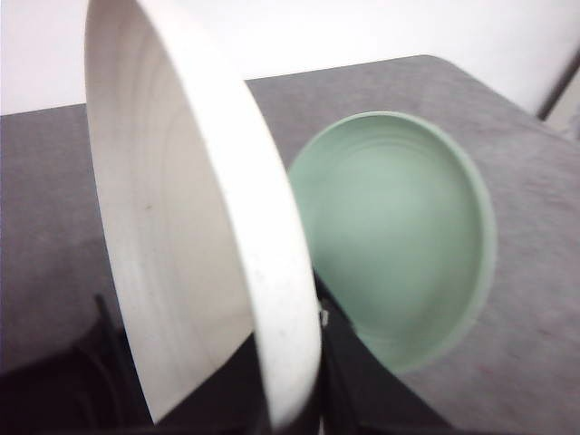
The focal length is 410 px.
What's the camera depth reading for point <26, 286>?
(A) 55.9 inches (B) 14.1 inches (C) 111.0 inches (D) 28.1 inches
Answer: (B) 14.1 inches
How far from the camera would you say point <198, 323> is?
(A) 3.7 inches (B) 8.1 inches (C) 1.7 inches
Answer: (B) 8.1 inches
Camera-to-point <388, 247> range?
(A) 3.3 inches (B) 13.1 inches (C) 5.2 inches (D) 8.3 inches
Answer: (B) 13.1 inches
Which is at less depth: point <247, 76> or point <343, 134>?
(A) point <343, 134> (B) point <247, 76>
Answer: (A) point <343, 134>
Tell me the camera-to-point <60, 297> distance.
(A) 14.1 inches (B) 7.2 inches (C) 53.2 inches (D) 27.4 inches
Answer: (A) 14.1 inches
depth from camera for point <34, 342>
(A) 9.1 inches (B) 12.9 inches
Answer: (B) 12.9 inches
